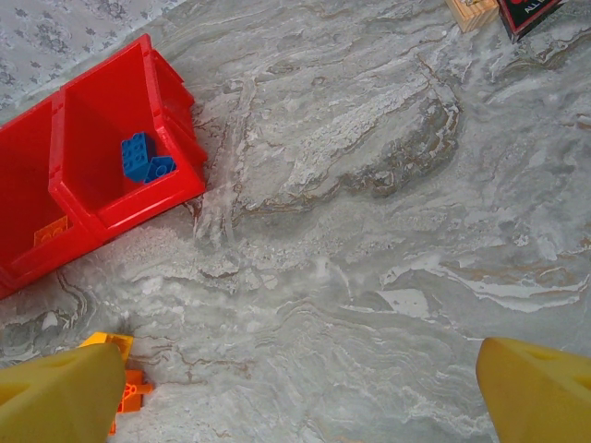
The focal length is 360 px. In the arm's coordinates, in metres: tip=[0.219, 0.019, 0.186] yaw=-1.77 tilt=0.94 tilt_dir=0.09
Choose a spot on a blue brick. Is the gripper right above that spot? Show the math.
Blue brick: at (138, 149)
Spot straight below the gripper: (396, 376)
Error right in the image ≈ -0.239 m
Error up in the image ≈ 0.231 m
Image right, in the arm's axes = (cos(yaw), sin(yaw)) = (cos(-1.77), sin(-1.77)) = (-0.198, -0.980)
Image up, in the arm's axes = (-sin(yaw), cos(yaw)) = (0.980, -0.198)
Move = error right * image right + error up * image up = -0.239 * (-0.198, -0.980) + 0.231 * (0.980, -0.198) = (0.274, 0.188) m
Goal = tip + move = (0.219, 0.019) + (0.274, 0.188) = (0.493, 0.207) m
Length of the move = sqrt(0.274^2 + 0.188^2) = 0.332 m
Lined up (within 0.02 m)? 0.332 >= 0.02, so no
